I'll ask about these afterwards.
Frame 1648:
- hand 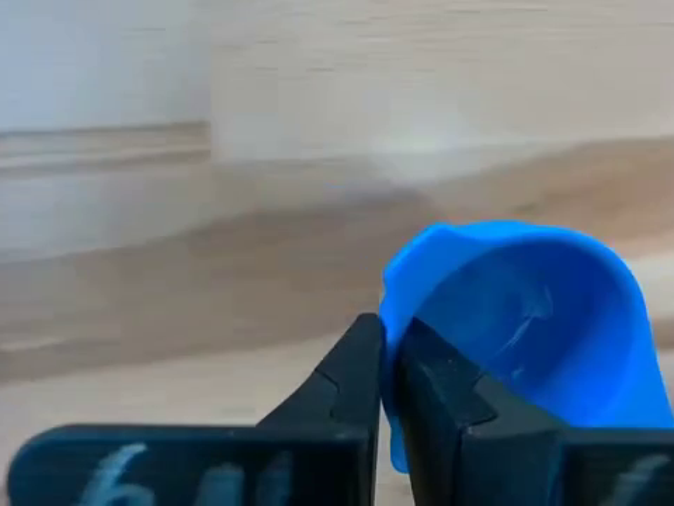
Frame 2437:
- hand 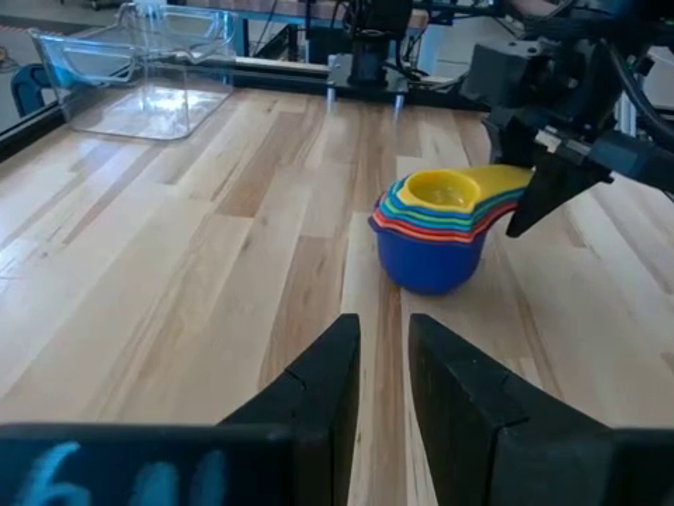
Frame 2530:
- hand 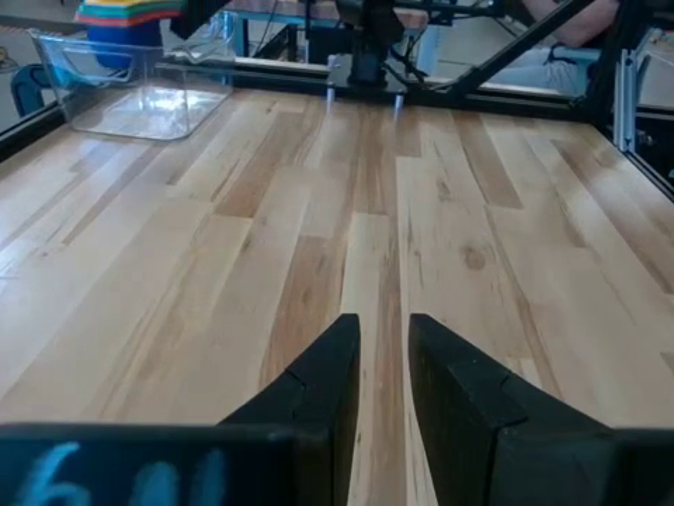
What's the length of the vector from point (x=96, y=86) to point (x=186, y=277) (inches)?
Somewhere around 12.4 inches.

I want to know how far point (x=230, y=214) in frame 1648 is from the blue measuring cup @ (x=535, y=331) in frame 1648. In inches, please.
Roughly 3.5 inches in a straight line.

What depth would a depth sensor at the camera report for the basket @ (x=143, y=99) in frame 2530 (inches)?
It's 20.6 inches away.

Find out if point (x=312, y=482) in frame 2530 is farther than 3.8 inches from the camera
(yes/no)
no

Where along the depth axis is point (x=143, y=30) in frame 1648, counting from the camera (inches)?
Roughly 4.3 inches from the viewpoint.

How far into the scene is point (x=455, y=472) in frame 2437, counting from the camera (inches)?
I'd estimate 2.9 inches.

